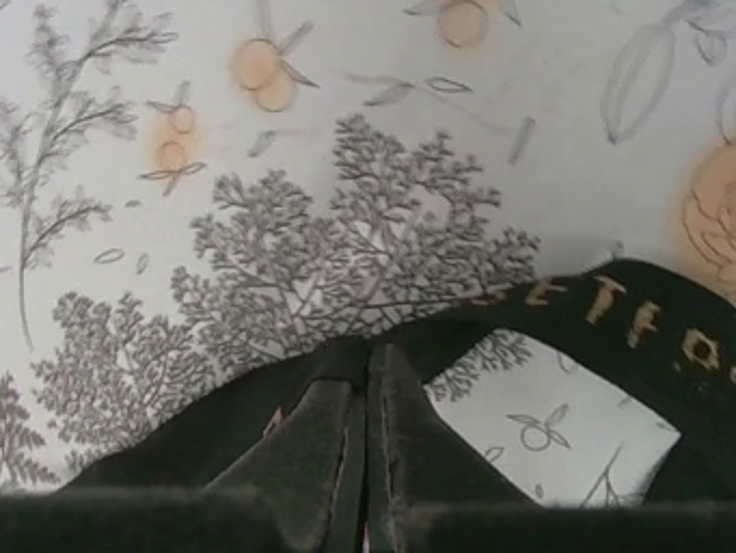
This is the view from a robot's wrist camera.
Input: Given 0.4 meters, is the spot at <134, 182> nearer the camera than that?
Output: yes
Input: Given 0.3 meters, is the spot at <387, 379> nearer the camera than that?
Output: yes
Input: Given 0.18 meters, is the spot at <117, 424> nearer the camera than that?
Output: no
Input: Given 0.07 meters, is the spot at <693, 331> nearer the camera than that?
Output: no
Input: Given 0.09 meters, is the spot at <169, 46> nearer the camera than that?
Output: no
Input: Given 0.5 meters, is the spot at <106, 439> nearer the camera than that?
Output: yes
